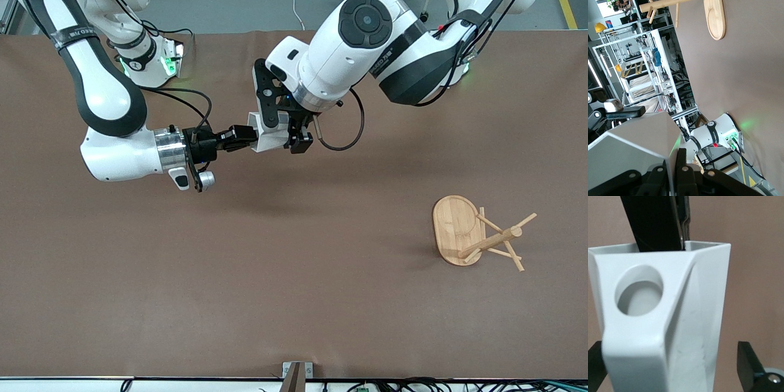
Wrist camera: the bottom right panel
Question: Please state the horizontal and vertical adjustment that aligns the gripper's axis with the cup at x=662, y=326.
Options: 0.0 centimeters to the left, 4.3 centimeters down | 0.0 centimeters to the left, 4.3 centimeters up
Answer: 0.0 centimeters to the left, 4.3 centimeters up

